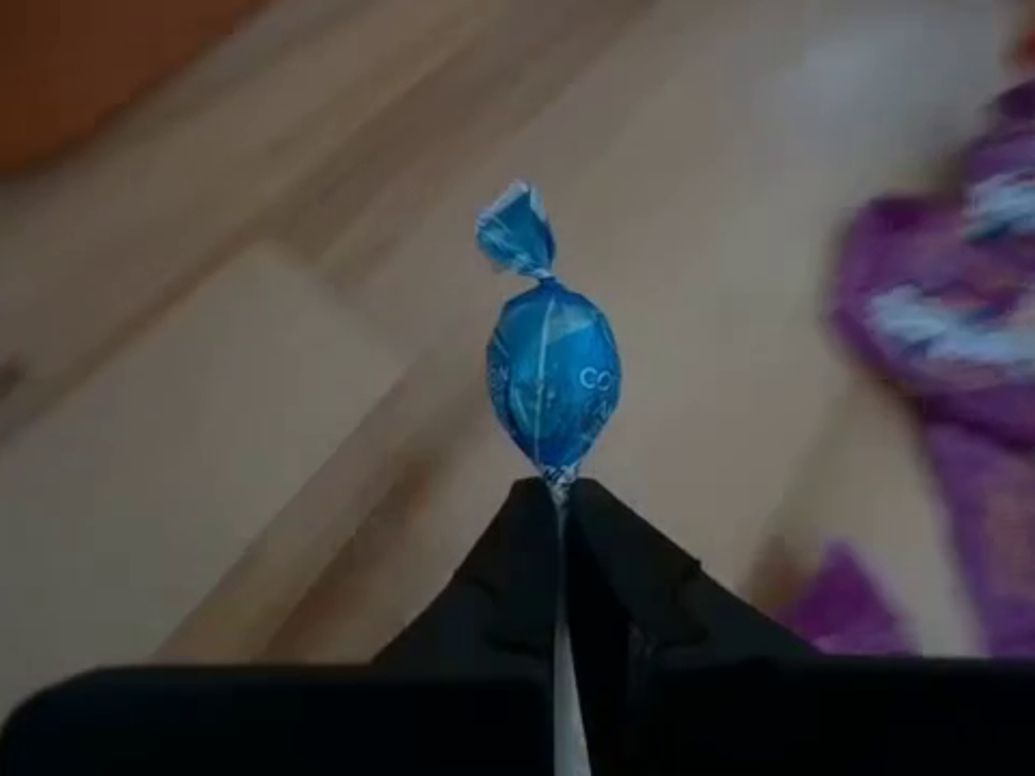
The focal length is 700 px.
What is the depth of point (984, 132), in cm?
22.9
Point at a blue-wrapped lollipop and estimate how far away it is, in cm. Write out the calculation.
Location: (553, 352)
Edge pixels: (487, 348), (604, 319)
Span in the image = √((604 - 487)² + (348 - 319)²) = 121 px
True span ≈ 1.8 cm
Distance = focal length · true span / span in the image = 700 · 1.8 / 121 = 10.4 cm
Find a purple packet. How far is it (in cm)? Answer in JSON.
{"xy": [842, 615], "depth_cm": 15.9}
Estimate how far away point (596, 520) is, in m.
0.088
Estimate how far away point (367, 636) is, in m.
0.129
